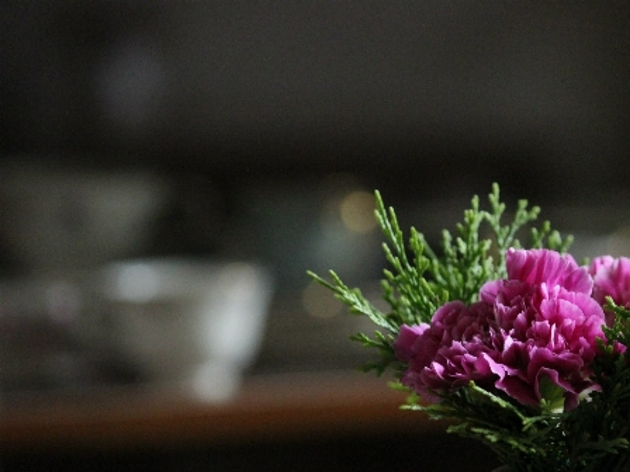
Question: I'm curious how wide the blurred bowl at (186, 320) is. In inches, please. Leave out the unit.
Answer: 4.3

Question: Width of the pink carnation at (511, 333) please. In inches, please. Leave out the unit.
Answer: 2.6

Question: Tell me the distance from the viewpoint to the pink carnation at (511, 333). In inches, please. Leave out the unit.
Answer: 20.6

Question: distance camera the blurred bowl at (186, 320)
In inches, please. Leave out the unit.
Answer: 41.5

